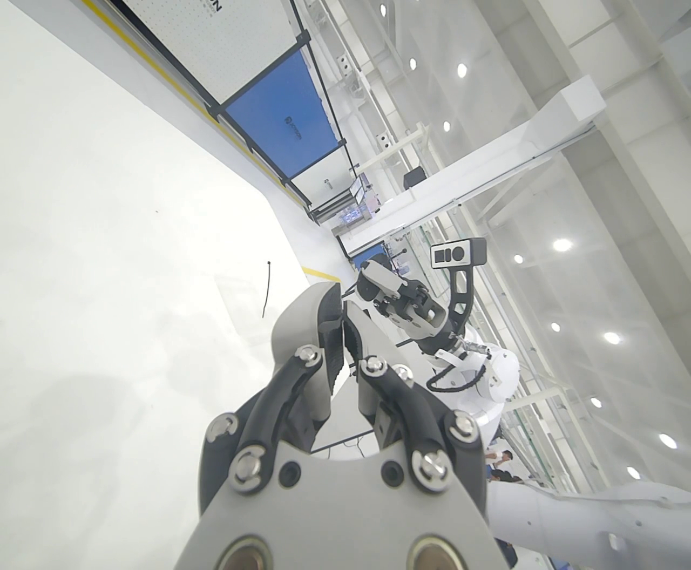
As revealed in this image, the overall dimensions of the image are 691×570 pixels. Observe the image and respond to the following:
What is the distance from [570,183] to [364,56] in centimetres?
395.8

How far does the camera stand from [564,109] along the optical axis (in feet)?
6.571

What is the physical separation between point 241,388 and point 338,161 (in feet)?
11.740

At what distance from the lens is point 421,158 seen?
4.293m

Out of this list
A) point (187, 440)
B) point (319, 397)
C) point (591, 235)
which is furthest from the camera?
point (591, 235)

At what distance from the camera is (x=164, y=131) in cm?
39.2

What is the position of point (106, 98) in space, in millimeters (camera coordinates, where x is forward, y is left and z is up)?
(305, 305, 264)

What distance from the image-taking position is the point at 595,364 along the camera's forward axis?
10.949ft

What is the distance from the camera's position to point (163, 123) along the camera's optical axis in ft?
1.313

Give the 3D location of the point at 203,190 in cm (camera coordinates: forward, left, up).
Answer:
(42.7, 23.7, 19.2)

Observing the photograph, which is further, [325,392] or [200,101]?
[200,101]

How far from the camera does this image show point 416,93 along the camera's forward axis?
162.39 inches

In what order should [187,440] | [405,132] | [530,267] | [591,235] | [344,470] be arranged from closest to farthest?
[344,470]
[187,440]
[591,235]
[530,267]
[405,132]

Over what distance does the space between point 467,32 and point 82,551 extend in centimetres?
462.8

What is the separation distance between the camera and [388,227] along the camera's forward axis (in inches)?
135.87

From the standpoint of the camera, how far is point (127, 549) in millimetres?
145

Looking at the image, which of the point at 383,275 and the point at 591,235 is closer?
the point at 383,275

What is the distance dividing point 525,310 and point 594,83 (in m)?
3.260

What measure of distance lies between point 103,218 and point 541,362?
576.1 centimetres

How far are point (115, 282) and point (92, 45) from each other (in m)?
1.810

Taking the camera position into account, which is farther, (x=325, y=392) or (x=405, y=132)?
(x=405, y=132)

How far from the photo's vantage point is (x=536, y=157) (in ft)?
8.303

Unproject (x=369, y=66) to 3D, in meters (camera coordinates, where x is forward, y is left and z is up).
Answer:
(4.278, -0.543, 4.144)
